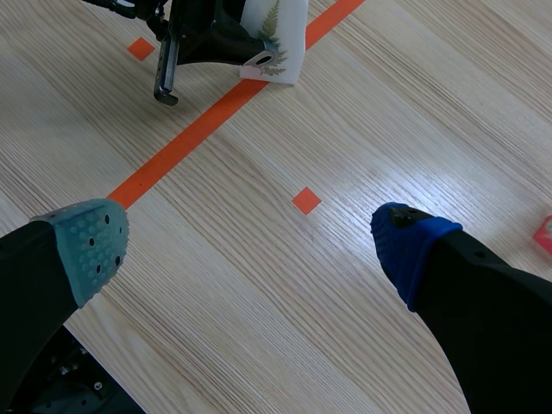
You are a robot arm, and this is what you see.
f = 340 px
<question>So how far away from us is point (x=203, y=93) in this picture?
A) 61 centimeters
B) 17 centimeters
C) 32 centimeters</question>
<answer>C)</answer>
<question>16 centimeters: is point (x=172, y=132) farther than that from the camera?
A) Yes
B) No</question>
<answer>A)</answer>
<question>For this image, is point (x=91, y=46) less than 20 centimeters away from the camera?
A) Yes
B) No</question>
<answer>B)</answer>
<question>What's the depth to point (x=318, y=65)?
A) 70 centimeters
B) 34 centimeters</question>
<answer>B)</answer>
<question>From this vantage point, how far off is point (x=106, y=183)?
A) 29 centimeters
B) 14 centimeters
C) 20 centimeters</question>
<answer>A)</answer>
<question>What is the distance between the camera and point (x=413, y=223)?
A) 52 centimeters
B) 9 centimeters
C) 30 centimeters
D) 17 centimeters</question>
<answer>B)</answer>
